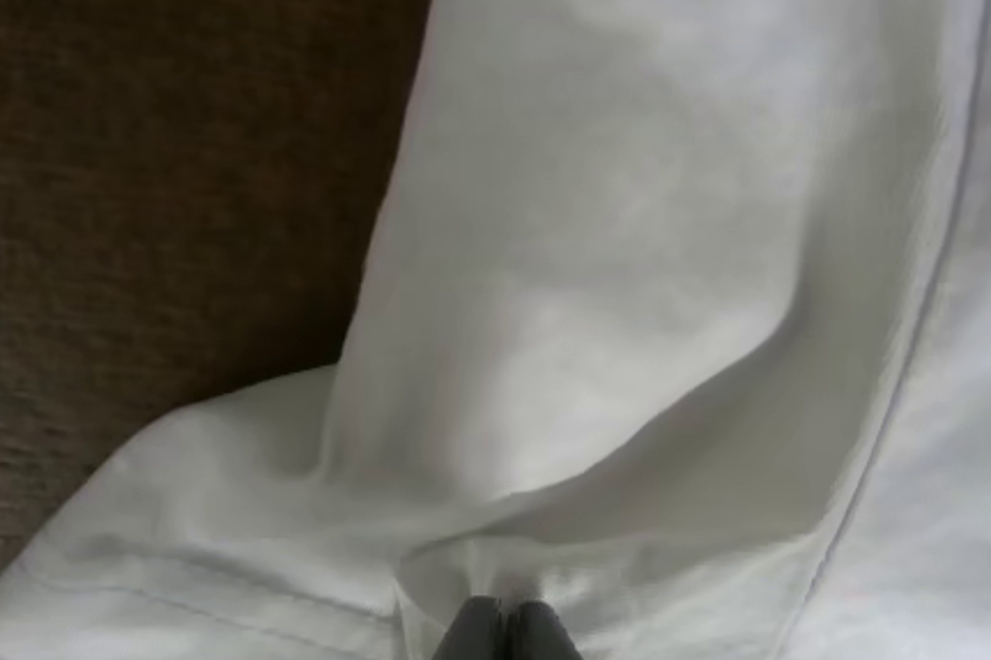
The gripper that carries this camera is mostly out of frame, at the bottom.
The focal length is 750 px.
Only counting the approach direction, the white cloth @ (782, 392) is forward of the fingertip plane by 2 centimeters.
To grasp the white cloth @ (782, 392), the jaws have to slide right.
